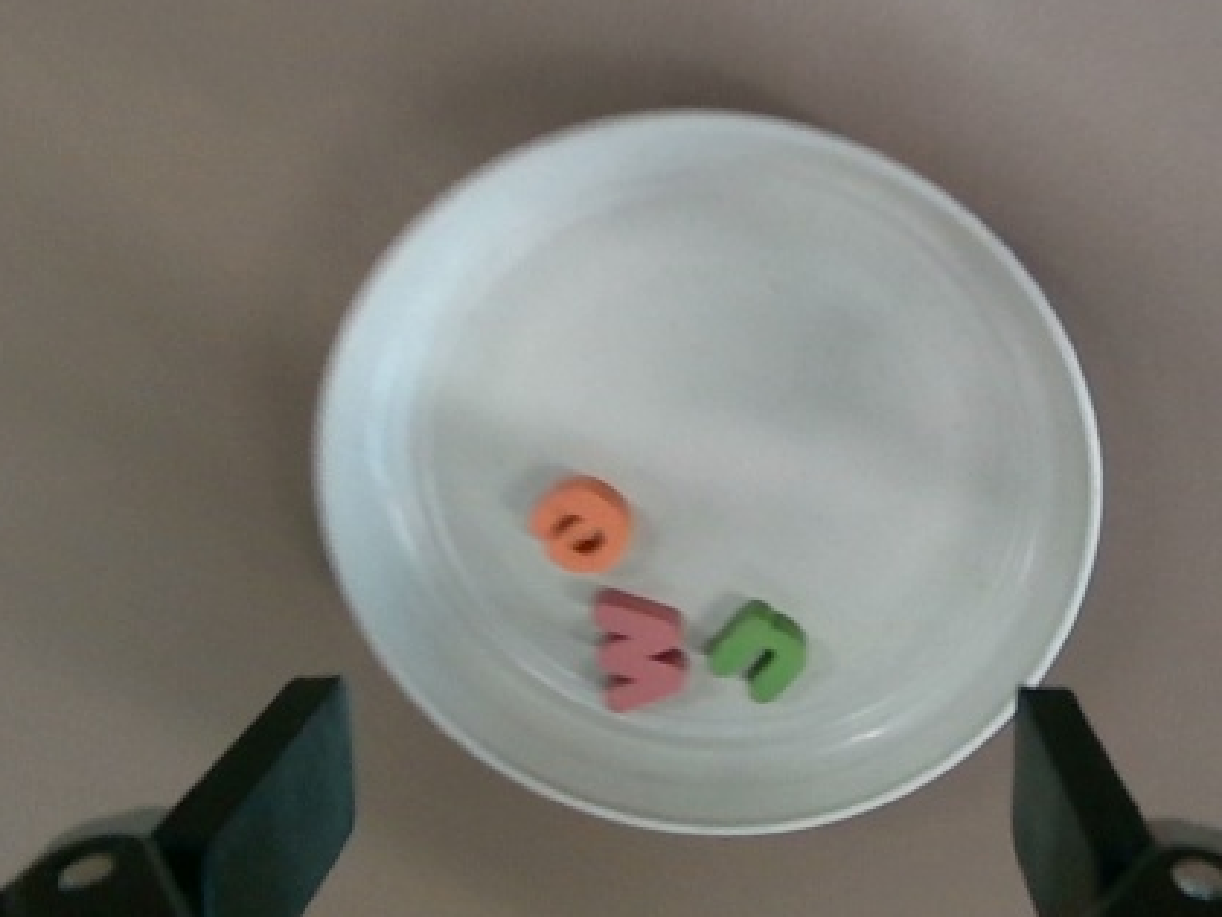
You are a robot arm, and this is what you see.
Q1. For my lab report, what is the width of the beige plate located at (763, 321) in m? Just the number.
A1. 0.199

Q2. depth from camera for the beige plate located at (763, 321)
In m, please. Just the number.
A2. 0.294

